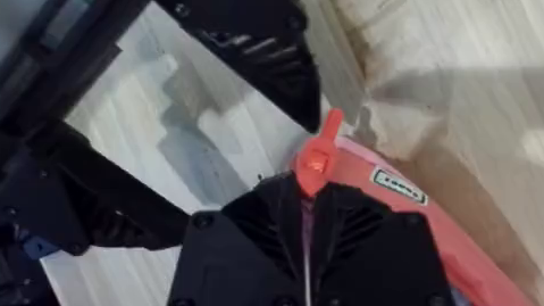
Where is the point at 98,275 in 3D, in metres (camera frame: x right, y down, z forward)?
(-0.162, 0.115, 0.402)

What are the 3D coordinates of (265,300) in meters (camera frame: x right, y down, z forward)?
(-0.002, 0.046, 0.130)

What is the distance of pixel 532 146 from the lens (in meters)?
0.25

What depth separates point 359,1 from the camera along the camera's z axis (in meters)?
0.28

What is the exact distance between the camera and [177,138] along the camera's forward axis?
1.144 ft

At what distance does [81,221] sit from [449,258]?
0.632ft

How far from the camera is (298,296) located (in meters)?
0.13

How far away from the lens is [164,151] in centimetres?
35.5

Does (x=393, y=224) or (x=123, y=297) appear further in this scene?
(x=123, y=297)

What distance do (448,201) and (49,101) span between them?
240 mm

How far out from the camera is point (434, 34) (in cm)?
26.6

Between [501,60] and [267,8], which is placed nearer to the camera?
[267,8]

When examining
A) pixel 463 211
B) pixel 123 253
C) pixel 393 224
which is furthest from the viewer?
pixel 123 253

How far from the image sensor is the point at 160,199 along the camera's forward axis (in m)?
0.25

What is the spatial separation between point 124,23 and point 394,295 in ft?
0.46

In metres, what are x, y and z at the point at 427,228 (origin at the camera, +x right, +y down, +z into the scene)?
(0.059, 0.029, 0.154)

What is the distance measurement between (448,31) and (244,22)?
0.507ft

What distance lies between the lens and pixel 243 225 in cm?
16.5

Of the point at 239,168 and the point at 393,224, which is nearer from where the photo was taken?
the point at 393,224

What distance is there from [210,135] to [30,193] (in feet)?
0.48

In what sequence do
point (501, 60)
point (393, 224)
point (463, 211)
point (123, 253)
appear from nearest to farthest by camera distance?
point (393, 224)
point (501, 60)
point (463, 211)
point (123, 253)

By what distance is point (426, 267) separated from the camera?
0.450ft

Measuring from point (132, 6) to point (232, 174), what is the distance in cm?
18.9
